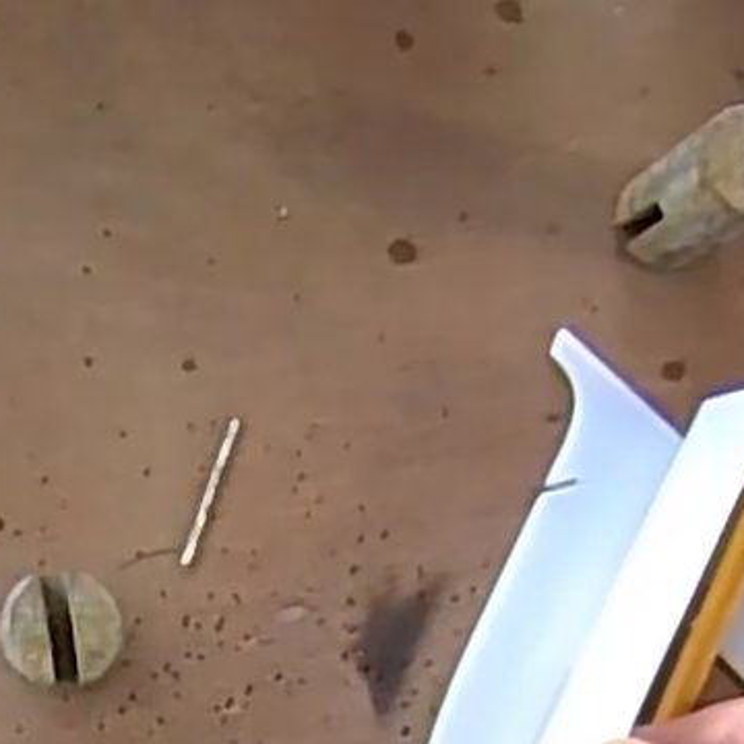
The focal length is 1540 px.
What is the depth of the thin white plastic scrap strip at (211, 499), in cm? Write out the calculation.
Endpoints: (237, 416), (185, 567)
Physical size ≈ 3.8 cm
Size in pixels = √((237 − 185)² + (567 − 416)²) = 160 px
Distance = focal length × physical size / size in pixels = 1540 × 3.8 / 160 = 36.6 cm
